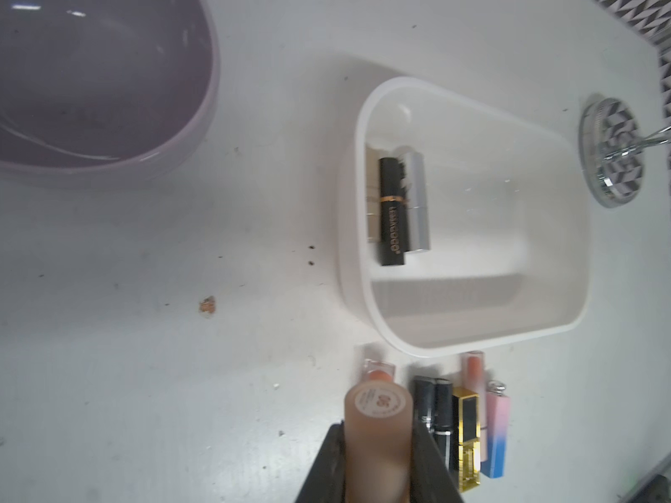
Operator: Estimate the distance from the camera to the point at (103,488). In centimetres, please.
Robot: 16.2
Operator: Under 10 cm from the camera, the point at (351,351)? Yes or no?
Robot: No
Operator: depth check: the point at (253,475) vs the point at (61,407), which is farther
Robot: point at (253,475)
